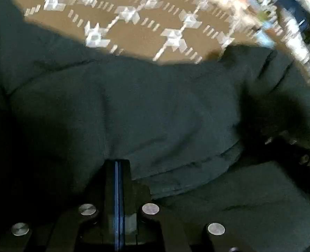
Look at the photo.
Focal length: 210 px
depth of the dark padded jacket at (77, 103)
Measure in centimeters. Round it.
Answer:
Maybe 11 cm.
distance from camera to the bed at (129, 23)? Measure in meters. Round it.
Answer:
Approximately 0.25 m.
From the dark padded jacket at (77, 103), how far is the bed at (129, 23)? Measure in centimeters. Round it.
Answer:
The distance is about 19 cm.
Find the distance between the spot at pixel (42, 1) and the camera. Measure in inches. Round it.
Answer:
Around 8 in.
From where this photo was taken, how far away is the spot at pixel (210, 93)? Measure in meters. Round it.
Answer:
0.19 m from the camera.
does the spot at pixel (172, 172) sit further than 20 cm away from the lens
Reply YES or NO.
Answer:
NO
